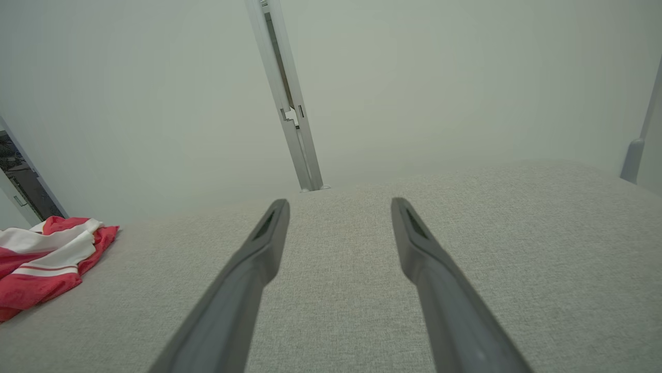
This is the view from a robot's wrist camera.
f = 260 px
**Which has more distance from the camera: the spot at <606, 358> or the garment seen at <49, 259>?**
The garment seen at <49, 259>.

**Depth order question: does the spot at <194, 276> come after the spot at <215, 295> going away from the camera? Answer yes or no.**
Yes.

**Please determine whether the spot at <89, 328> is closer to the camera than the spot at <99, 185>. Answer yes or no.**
Yes.

